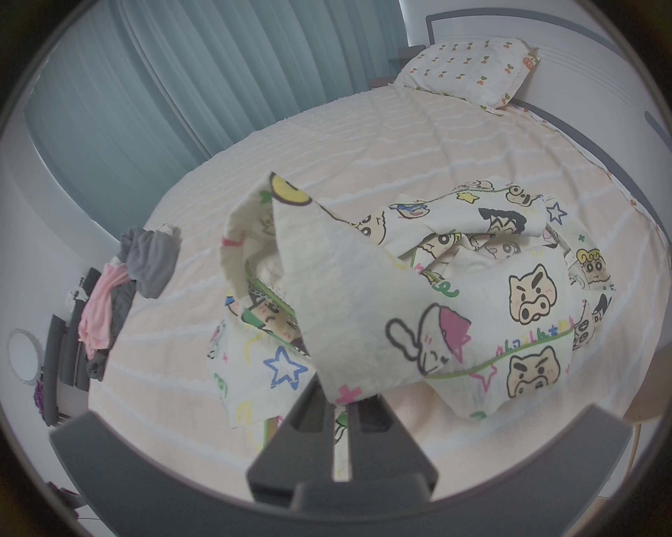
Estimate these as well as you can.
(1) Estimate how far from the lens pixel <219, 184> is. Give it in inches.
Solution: 19.6
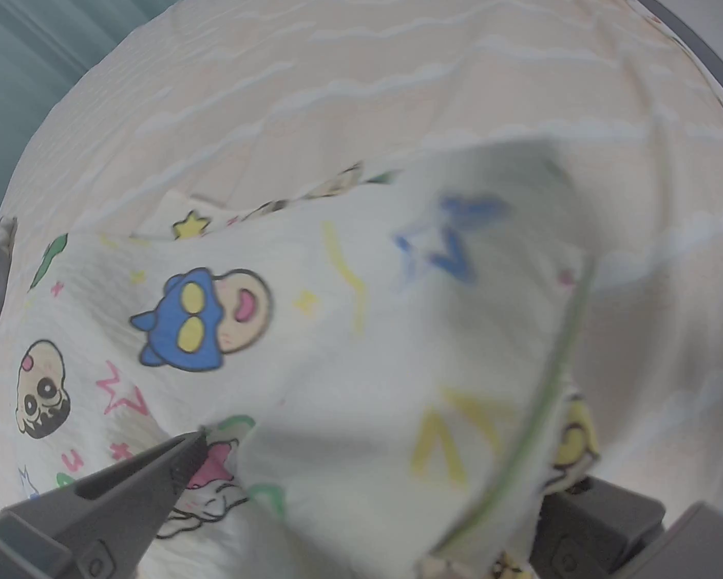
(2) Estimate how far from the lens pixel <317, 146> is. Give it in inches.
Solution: 5.4
